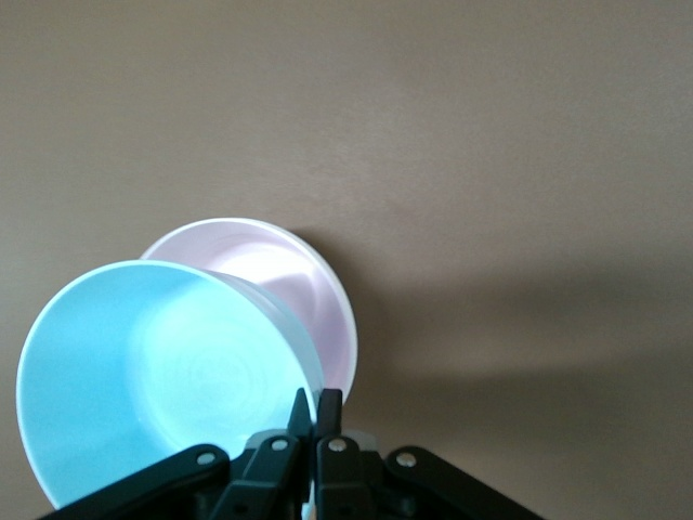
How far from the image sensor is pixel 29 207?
27.6 centimetres

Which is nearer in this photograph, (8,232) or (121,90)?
(121,90)

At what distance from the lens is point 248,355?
179 mm

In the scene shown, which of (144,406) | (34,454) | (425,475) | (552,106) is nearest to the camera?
(425,475)

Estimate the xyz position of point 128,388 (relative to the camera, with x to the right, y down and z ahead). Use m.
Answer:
(-0.098, 0.056, 0.185)

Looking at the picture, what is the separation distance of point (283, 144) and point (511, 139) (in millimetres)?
124

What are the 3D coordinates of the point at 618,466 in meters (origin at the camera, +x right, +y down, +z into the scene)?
(0.138, 0.105, 0.213)

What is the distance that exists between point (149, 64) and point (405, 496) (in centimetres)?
27.0

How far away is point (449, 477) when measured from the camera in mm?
102

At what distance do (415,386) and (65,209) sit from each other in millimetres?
248

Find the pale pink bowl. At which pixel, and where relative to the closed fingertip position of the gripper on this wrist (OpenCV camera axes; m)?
[287, 276], offset (-0.024, -0.051, 0.076)

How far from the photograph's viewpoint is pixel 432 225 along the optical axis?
8.86 inches

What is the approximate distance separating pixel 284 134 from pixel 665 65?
194 millimetres

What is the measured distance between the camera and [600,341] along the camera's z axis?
0.694 feet

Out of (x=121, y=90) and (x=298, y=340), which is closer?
(x=298, y=340)

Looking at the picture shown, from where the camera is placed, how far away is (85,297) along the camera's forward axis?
0.523ft

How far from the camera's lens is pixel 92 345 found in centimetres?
17.2

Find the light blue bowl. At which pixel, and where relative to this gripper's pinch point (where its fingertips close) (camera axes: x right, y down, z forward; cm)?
(152, 367), offset (-7.7, -1.2, 2.2)

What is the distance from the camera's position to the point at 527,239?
21.6 centimetres
